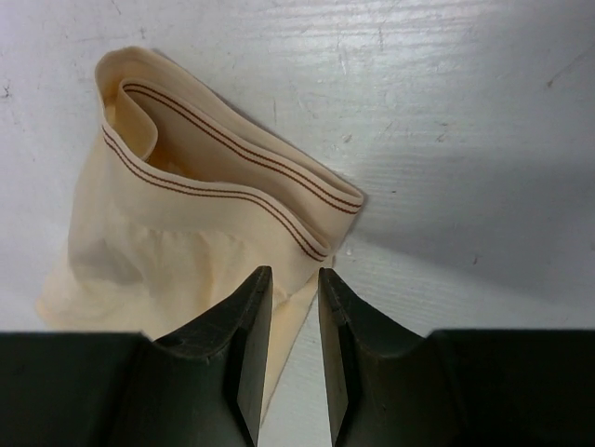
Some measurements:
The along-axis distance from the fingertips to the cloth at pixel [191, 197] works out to 2.6 cm.
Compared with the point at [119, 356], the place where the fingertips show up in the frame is higher.
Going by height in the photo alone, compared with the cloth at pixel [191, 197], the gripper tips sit lower.
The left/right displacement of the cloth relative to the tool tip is 4.1 cm left.
